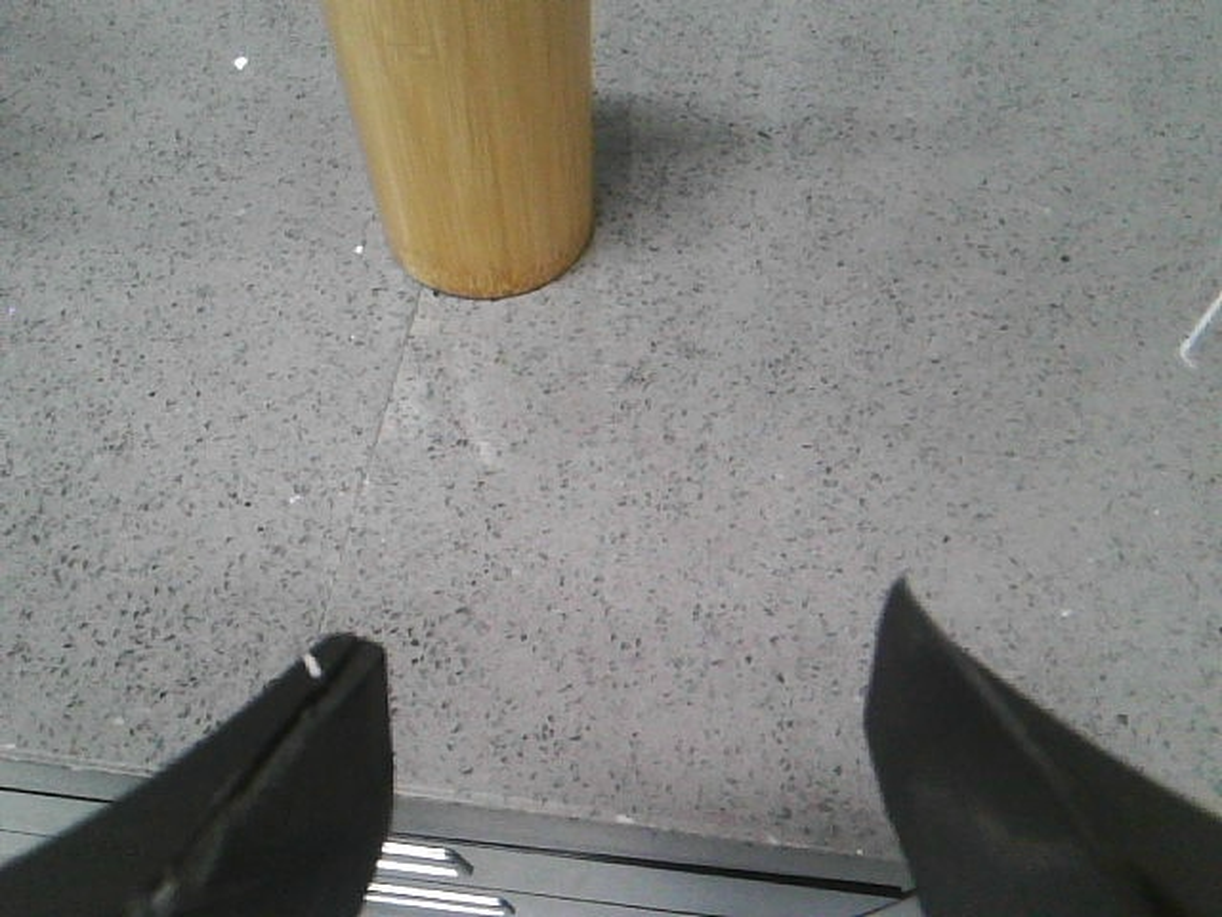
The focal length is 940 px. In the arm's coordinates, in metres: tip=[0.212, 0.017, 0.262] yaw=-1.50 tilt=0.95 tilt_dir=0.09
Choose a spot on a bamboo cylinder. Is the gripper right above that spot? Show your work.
Bamboo cylinder: pixel (476, 138)
Going straight down, the gripper lands at: (648, 889)
Offset right in the image ≈ -0.043 m
Offset up in the image ≈ 0.196 m
Image right, in the arm's axes = (cos(yaw), sin(yaw)) = (cos(-1.50), sin(-1.50)) = (0.071, -0.997)
Image up, in the arm's axes = (-sin(yaw), cos(yaw)) = (0.997, 0.071)
Move = offset right × image right + offset up × image up = -0.043 × (0.071, -0.997) + 0.196 × (0.997, 0.071) = (0.192, 0.057) m
New position = tip + move = (0.212, 0.017) + (0.192, 0.057) = (0.404, 0.074) m
Length of the move = √(0.192² + 0.057²) = 0.200 m
Lined up (within 0.02 m)? 0.200 ≥ 0.02, so no
